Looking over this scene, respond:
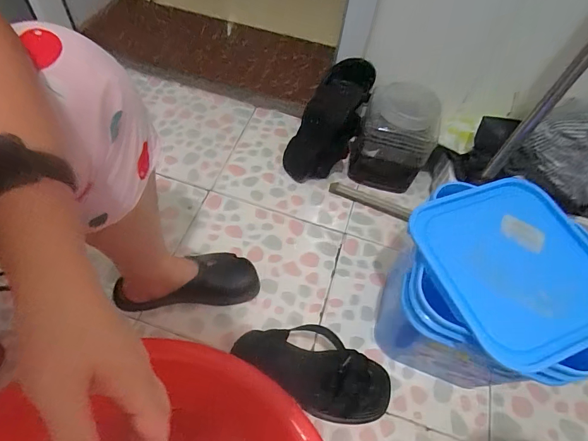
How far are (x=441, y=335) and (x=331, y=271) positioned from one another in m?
0.286

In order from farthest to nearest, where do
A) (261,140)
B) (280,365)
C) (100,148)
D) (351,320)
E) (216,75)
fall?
(216,75), (261,140), (351,320), (280,365), (100,148)

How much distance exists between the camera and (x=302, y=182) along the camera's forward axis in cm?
85.6

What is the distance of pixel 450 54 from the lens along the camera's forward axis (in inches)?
27.97

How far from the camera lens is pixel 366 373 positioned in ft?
1.923

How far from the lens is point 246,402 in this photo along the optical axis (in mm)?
453

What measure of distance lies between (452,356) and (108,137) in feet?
1.694

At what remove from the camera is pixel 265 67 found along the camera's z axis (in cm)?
94.4

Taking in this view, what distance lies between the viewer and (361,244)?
0.779m

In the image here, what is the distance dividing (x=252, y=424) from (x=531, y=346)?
1.133ft

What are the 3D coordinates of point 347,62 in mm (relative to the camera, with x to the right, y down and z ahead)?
(118, -355, 836)

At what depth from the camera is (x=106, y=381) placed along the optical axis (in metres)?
0.202

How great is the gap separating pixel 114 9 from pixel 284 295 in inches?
44.40

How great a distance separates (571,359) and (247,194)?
611 mm

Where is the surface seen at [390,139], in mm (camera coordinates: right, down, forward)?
(194, -162, 753)

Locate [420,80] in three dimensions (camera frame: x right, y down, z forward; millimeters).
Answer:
(264, -293, 785)

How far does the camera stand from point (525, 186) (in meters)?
0.561

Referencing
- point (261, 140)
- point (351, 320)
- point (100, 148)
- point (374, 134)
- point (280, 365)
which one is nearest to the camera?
point (100, 148)

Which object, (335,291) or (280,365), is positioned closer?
(280,365)

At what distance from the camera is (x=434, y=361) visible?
575 millimetres

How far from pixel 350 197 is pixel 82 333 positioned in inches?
27.67

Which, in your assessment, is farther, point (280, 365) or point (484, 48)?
point (484, 48)

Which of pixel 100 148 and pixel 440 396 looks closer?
pixel 100 148
